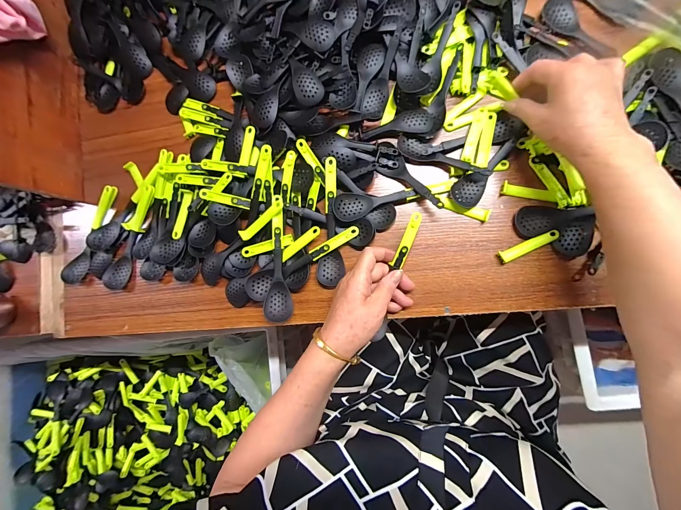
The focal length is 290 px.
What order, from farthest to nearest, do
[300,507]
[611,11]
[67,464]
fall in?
[67,464] > [611,11] > [300,507]

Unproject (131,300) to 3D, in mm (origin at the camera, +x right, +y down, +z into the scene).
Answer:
(-344, 74, 477)

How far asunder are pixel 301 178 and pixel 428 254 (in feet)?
0.688

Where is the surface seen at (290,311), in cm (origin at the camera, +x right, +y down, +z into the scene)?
(-7.0, 7.9, 40.7)

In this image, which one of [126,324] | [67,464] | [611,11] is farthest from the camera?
[67,464]

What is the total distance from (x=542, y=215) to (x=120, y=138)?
653 mm

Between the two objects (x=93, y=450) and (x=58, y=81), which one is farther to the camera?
(x=93, y=450)

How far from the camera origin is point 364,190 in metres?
0.420

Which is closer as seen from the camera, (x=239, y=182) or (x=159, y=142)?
(x=239, y=182)

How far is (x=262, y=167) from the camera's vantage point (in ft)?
1.333

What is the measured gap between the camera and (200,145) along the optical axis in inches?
18.25

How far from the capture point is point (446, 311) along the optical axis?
1.277 ft

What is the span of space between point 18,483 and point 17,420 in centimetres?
15.7

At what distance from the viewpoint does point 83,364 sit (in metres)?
0.806

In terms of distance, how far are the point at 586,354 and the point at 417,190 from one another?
461 mm

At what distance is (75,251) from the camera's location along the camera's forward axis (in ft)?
1.664

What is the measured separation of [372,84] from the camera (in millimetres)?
420

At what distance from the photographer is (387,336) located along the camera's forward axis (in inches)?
18.36

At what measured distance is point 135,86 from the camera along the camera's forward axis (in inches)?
19.56

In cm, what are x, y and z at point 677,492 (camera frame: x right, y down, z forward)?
(23.3, 16.4, 20.0)

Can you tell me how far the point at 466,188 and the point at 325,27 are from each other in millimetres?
301

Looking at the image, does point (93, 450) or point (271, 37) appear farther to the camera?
point (93, 450)

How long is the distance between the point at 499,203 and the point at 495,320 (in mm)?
179
